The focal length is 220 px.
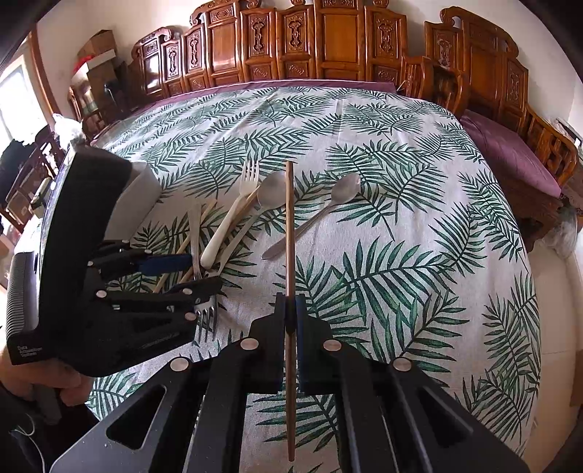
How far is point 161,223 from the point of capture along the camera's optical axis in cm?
25.8

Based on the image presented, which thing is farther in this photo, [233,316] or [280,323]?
[233,316]

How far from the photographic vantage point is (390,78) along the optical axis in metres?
0.847

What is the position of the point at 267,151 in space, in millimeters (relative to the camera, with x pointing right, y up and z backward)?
(-35, 145, -323)

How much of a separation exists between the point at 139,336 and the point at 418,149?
1.369 feet

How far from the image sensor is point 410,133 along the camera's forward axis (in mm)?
337

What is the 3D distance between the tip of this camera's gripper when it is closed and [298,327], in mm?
35

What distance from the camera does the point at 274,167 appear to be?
29.6 centimetres

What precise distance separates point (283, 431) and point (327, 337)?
10.4cm

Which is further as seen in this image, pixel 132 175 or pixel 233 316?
pixel 132 175

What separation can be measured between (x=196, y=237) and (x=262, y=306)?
0.358ft

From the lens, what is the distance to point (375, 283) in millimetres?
186

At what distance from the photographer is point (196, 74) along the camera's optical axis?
110.2 cm

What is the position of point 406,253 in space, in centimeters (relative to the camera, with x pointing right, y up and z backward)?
(11.4, -0.8, -20.0)

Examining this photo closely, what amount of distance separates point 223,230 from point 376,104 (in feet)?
1.527

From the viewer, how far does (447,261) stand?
187 mm

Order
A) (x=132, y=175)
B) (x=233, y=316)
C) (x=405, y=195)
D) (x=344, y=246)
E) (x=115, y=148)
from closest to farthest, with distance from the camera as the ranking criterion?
(x=233, y=316)
(x=344, y=246)
(x=405, y=195)
(x=132, y=175)
(x=115, y=148)

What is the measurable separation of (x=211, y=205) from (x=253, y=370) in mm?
229

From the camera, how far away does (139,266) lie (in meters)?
0.158

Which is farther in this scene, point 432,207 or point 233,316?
point 432,207

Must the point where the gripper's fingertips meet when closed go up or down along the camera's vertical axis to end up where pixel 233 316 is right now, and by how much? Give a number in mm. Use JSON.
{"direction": "down", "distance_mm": 25}

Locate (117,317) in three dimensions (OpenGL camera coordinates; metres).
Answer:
(-0.093, -0.039, -0.090)

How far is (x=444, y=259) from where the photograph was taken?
18.8 centimetres

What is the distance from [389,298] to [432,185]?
18.4cm

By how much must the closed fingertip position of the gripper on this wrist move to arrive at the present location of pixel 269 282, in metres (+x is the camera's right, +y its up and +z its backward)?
(-0.019, 0.003, -0.068)

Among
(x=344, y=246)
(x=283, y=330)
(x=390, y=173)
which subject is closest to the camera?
(x=283, y=330)

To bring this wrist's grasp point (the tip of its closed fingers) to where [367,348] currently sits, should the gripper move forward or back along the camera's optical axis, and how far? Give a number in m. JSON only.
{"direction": "forward", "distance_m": 0.025}
